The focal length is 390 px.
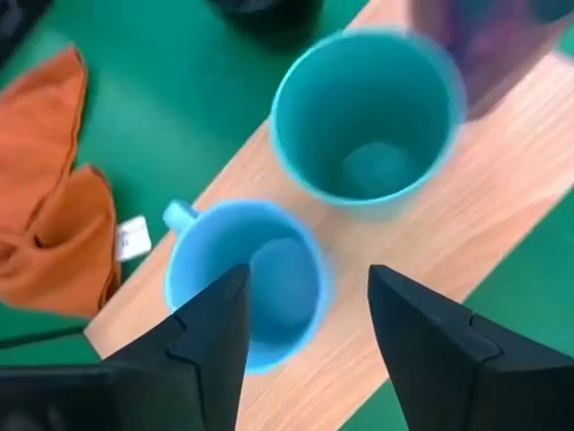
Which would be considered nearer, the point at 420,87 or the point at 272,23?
the point at 420,87

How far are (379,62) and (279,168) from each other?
0.141 m

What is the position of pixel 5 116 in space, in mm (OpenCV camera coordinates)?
(-316, -111, 430)

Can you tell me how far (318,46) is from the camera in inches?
6.63

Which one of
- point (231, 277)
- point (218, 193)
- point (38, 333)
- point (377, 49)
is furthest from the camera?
point (38, 333)

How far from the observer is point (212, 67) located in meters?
0.389

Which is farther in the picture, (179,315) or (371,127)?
(371,127)

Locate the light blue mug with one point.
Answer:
[256,281]

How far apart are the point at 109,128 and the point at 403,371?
41.2cm

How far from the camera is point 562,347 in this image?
10.87 inches

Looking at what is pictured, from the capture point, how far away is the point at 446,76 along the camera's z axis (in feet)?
0.506

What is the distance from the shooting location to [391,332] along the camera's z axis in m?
0.092

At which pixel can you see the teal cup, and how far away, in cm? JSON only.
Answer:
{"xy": [362, 115], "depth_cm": 23.5}

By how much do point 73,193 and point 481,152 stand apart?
1.187 feet

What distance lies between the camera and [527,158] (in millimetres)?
260

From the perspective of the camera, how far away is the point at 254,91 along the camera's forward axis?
37.1 centimetres

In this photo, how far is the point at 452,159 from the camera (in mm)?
273

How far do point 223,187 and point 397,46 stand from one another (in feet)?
0.610

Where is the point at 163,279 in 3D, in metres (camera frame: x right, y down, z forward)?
(-0.104, 0.054, 0.325)
